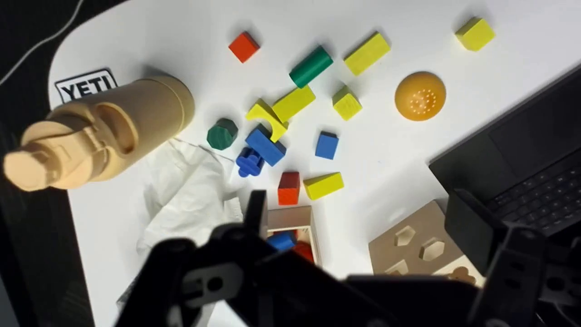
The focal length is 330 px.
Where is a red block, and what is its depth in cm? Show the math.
Pixel: (289, 186)
Opposite edges: (288, 172), (288, 205)
Span in pixels = 205 - 172 = 33 px
Physical span ≈ 5.5 cm
Distance from the camera = focal length * physical span / span in pixels = 330 * 5.5 / 33 = 55.0 cm
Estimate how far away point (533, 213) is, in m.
0.53
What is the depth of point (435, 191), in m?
0.54
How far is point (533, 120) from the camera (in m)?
0.48
